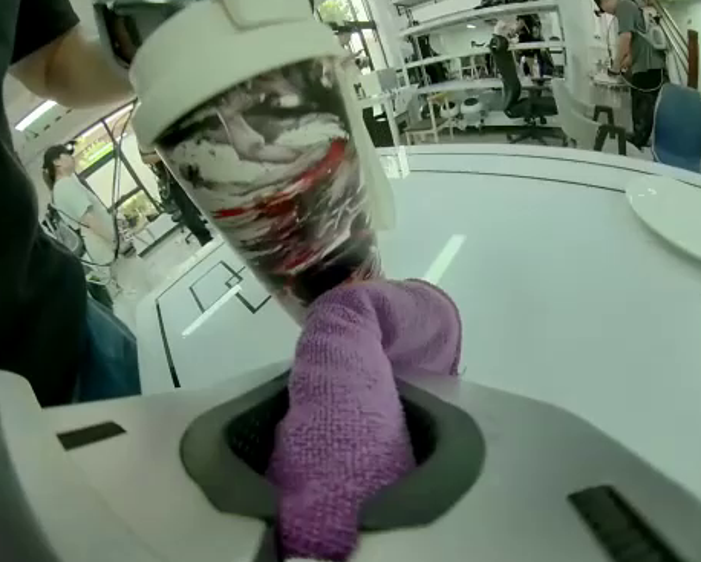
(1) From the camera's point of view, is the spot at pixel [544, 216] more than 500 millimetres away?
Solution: No
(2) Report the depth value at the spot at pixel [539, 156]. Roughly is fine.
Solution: 273 millimetres
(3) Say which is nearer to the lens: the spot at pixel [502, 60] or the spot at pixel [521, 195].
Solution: The spot at pixel [521, 195]
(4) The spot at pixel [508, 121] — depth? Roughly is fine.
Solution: 2102 millimetres
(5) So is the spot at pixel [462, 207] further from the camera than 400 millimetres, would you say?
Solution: No
